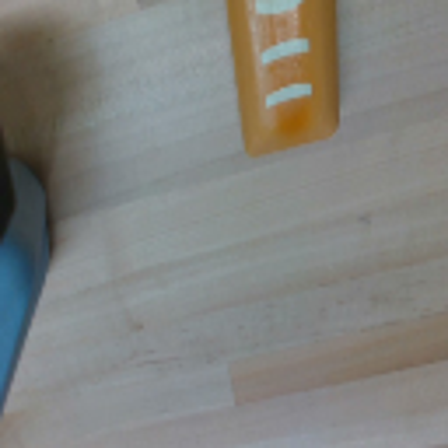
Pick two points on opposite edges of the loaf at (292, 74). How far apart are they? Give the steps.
Real size ≈ 4.5 cm
Opposite edges: (237, 79), (338, 70)
Size in pixels = √((338 - 237)² + (79 - 70)²) = 101 px
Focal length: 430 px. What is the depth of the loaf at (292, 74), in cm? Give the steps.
Depth = focal length · real size / size in pixels = 430 · 4.5 / 101 = 19.2 cm
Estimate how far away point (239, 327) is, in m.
0.286
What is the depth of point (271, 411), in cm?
32.2
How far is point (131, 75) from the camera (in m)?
0.214
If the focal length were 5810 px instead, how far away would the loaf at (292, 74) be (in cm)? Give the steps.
Depth = focal length · real size / size in pixels = 5810 · 4.5 / 101 = 258.9 cm
